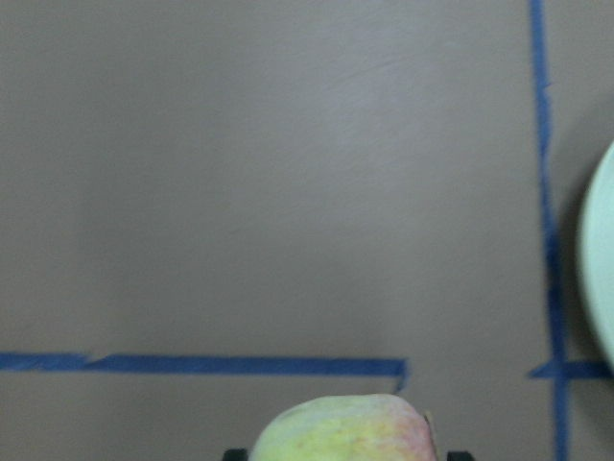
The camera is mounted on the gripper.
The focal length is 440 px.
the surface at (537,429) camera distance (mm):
253
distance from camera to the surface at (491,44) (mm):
302
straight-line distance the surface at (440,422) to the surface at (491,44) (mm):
245
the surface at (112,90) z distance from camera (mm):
281
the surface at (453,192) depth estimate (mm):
279
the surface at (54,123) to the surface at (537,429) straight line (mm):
341
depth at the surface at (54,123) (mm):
274
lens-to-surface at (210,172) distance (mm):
274
